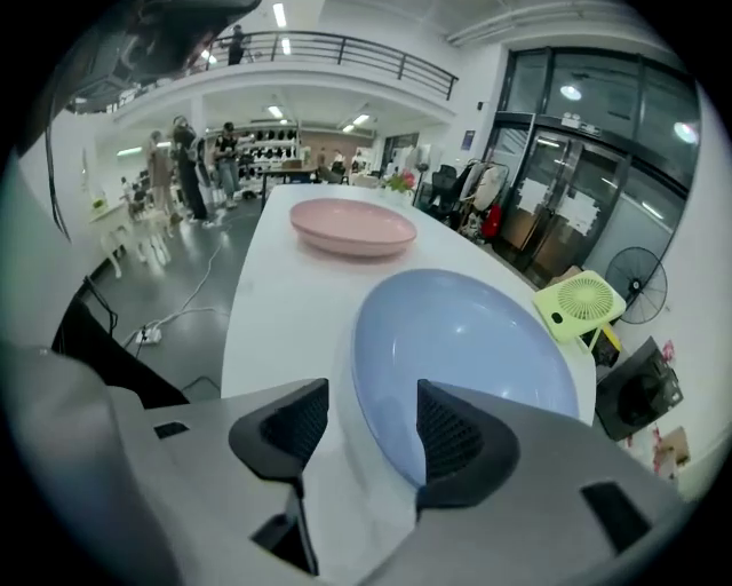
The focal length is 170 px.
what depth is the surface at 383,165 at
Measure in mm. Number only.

6151

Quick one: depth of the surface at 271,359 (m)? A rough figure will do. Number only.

0.17

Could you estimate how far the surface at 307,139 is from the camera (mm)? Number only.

4912

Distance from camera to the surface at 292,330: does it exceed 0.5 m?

Nope.

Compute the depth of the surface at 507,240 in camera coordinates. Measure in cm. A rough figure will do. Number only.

302

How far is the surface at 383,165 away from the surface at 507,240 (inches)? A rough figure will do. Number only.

226

